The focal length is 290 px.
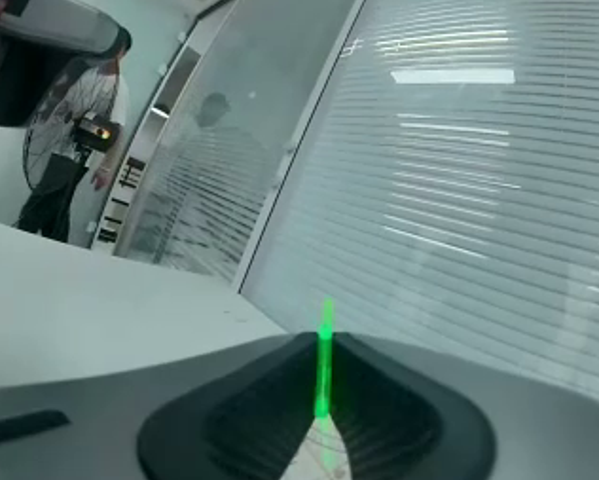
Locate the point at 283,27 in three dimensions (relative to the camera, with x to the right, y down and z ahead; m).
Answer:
(-0.074, -0.801, 0.914)

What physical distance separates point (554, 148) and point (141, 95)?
2387 mm

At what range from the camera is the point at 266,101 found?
85.0cm

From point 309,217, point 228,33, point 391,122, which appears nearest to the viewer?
point 391,122

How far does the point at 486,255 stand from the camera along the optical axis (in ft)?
1.289

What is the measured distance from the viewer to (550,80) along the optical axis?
34.2cm

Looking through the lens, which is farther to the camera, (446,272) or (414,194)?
(414,194)

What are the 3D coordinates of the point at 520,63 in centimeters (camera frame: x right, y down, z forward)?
(40.8, -31.6, 38.0)

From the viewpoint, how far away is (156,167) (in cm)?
133.1

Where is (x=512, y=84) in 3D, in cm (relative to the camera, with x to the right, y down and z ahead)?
(38.4, -27.1, 38.9)

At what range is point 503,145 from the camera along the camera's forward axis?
1.295 feet

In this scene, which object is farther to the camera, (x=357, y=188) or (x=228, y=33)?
(x=228, y=33)

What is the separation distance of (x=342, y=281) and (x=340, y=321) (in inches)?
2.95

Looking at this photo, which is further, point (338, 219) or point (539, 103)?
point (338, 219)

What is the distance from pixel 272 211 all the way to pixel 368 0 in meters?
0.694

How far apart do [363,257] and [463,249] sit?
18.3 cm

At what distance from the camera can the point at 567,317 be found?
300mm

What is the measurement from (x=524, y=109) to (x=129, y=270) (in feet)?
2.509

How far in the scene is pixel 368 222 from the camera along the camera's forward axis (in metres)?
0.541

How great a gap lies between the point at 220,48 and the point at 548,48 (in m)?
1.405

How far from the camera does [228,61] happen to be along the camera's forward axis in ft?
3.725

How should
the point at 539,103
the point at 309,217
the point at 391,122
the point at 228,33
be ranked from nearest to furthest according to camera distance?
the point at 539,103
the point at 391,122
the point at 309,217
the point at 228,33

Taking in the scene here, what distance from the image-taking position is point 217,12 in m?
1.690
